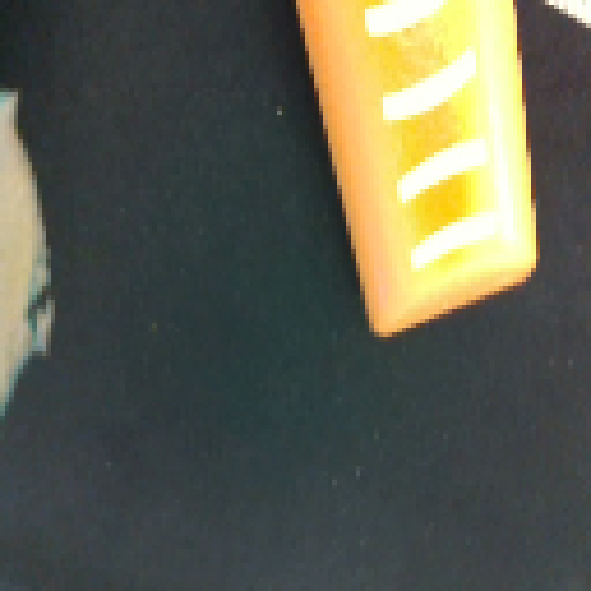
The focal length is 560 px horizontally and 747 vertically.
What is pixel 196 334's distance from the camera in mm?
170

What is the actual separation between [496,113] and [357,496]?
0.355 feet

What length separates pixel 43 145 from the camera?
0.15 meters

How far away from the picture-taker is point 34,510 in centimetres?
19.2

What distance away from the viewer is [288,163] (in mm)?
151

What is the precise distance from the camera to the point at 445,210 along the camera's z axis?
130mm

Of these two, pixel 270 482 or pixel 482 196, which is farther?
pixel 270 482

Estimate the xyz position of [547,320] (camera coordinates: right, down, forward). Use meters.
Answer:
(0.075, 0.004, 0.168)

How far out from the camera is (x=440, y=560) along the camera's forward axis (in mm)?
204

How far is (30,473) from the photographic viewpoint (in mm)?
187

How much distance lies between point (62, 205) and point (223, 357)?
0.06 m

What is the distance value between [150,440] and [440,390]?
9.4 centimetres

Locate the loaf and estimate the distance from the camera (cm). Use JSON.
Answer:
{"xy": [431, 145], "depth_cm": 12.5}

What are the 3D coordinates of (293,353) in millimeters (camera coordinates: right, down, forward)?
(-1, 12, 173)

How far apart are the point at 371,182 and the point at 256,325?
0.06 meters

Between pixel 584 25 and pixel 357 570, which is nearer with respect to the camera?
pixel 584 25

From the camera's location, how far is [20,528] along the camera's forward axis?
0.640 feet
